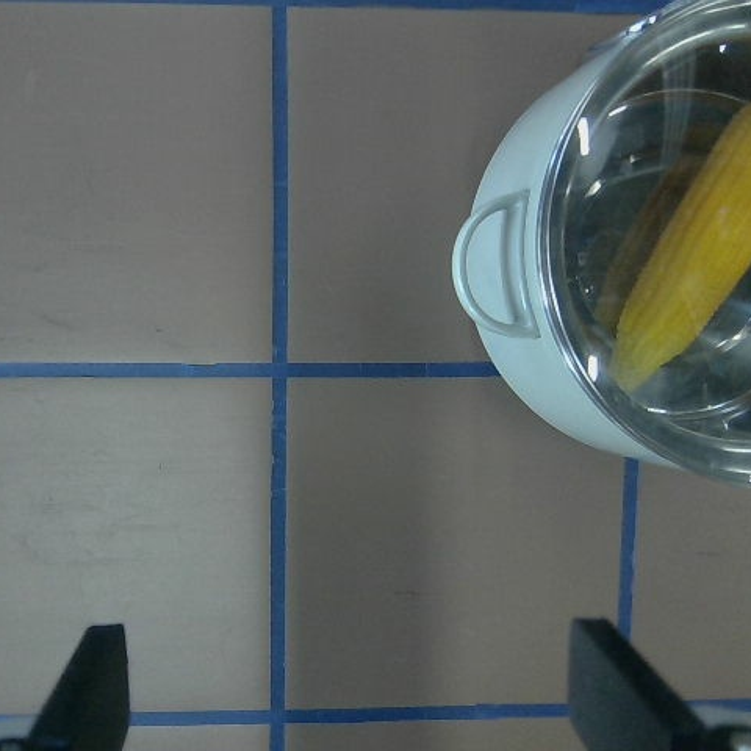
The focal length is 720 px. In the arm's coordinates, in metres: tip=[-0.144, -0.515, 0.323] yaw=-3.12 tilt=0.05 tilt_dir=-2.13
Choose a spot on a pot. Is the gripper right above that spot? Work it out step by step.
Pot: at (551, 376)
Spot straight below the gripper: (290, 435)
Error right in the image ≈ 0.130 m
Error up in the image ≈ 0.044 m
Image right, in the arm's axes = (cos(yaw), sin(yaw)) = (cos(-3.12), sin(-3.12)) = (-1.000, -0.022)
Image up, in the arm's axes = (-sin(yaw), cos(yaw)) = (0.022, -1.000)
Move = error right × image right + error up × image up = 0.130 × (-1.000, -0.022) + 0.044 × (0.022, -1.000) = (-0.129, -0.047) m
Goal = tip + move = (-0.144, -0.515) + (-0.129, -0.047) = (-0.273, -0.562) m
Distance to move = √((-0.129)² + (-0.047)²) = 0.137 m
Lined up (within 0.02 m)? 0.137 ≥ 0.02, so no
